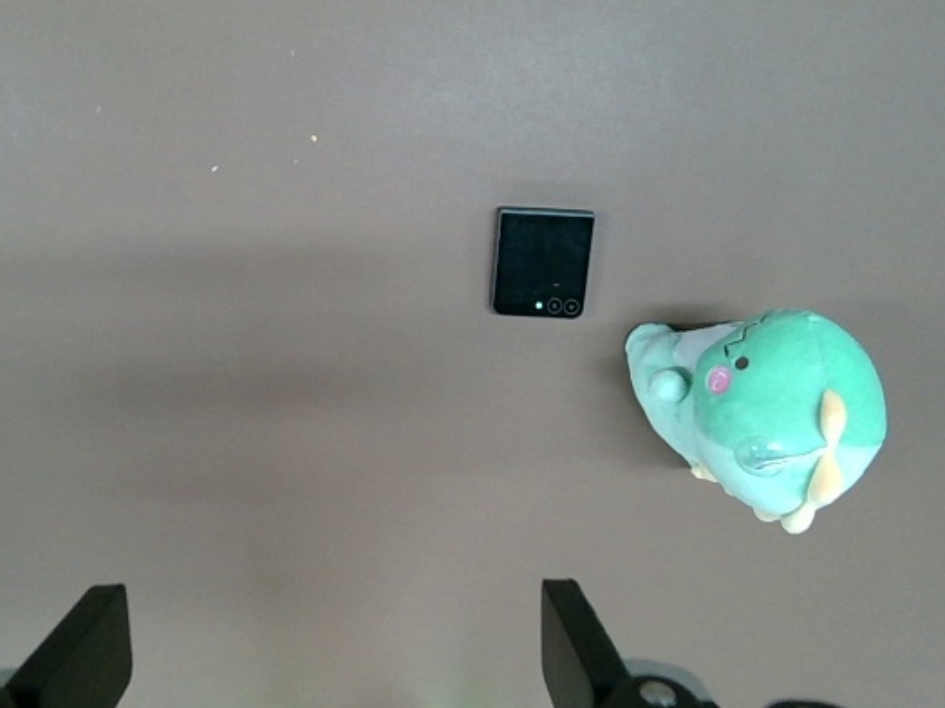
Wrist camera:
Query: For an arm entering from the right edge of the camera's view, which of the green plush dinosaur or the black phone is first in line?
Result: the green plush dinosaur
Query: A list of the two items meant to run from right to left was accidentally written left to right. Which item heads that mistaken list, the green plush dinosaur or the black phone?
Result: the black phone
